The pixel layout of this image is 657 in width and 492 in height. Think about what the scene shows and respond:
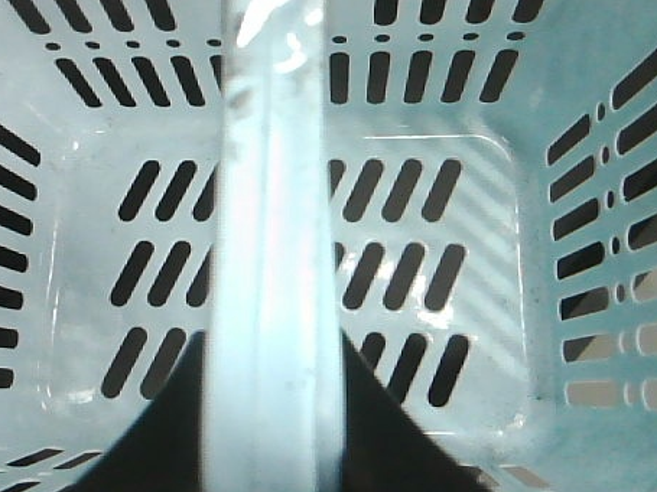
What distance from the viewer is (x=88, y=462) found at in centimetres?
29.0

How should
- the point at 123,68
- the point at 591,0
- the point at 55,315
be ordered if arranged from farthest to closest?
the point at 55,315 → the point at 123,68 → the point at 591,0

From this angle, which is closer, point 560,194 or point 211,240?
point 560,194

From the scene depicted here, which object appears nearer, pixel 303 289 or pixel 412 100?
pixel 303 289

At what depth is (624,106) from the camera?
247mm

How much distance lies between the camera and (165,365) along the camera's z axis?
1.075 ft

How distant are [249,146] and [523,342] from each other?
0.817 feet

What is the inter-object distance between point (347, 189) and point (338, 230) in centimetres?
2.0

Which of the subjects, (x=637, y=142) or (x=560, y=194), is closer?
(x=637, y=142)

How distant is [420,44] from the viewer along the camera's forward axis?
0.283 m

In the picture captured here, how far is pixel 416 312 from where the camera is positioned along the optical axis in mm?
327

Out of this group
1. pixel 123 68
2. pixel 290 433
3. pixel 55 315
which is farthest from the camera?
pixel 55 315

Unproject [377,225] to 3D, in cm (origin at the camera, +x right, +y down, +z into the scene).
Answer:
(2.3, -1.0, 33.8)

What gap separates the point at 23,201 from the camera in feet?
1.024

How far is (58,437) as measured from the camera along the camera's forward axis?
1.024 ft

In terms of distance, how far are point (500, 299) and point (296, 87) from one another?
0.245 metres

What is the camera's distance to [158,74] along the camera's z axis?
11.99 inches

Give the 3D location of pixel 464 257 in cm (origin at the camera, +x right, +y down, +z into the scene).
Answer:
(6.1, 0.5, 33.1)

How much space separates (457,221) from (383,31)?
10.1 cm

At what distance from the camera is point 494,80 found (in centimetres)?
30.5

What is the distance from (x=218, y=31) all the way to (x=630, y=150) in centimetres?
15.5

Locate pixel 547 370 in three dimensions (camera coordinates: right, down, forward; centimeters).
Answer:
(8.9, 5.0, 30.7)
